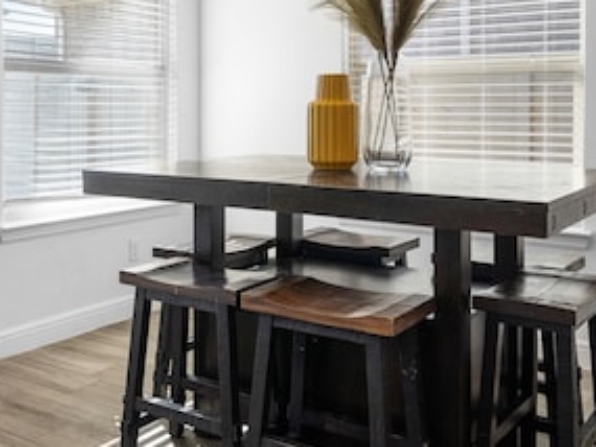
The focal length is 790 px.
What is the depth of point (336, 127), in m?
2.416
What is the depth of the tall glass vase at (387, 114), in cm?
235.7
